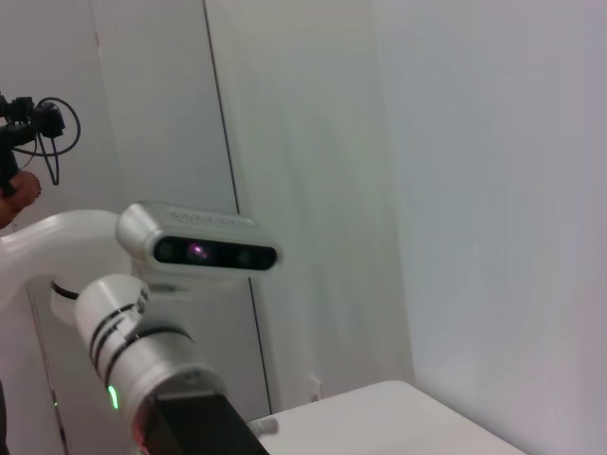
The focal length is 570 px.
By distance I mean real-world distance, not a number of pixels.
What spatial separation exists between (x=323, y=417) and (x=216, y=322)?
1.483 metres

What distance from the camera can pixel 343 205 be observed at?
3.958 feet

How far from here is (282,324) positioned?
1852 millimetres

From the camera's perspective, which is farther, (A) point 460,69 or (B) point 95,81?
(B) point 95,81

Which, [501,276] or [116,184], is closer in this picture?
[501,276]

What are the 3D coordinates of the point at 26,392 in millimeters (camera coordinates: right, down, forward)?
(-1127, 651, 2303)

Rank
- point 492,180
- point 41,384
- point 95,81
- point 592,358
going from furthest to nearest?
point 41,384
point 95,81
point 492,180
point 592,358

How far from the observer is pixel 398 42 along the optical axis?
77.5 centimetres

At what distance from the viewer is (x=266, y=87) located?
5.002 ft

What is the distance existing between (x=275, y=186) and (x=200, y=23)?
2.379 feet

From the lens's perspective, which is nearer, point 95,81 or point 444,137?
point 444,137

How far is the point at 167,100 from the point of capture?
199.6 centimetres

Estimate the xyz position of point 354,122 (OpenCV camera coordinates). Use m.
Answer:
(0.083, -0.201, 1.080)

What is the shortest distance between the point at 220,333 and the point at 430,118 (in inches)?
66.06

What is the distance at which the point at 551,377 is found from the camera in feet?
1.986

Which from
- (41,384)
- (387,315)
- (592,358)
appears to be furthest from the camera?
(41,384)

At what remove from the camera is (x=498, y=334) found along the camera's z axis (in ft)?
2.213

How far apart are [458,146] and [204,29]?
4.963 ft

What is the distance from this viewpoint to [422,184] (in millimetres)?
779

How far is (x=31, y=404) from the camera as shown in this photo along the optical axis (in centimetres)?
231.6

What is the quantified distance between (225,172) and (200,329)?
630 millimetres

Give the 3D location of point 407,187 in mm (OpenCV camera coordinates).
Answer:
(139, -60, 818)

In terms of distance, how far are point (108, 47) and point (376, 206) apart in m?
1.327
